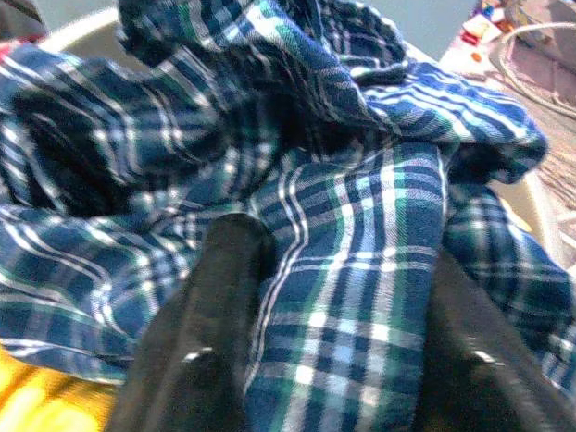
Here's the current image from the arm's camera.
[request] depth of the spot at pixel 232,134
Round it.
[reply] 11 cm from the camera.
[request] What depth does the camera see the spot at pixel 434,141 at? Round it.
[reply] 9 cm or so.
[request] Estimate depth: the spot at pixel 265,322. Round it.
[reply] The spot at pixel 265,322 sits about 7 cm away.
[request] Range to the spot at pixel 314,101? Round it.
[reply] Maybe 9 cm.
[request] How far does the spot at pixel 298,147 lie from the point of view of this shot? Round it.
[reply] Roughly 11 cm.
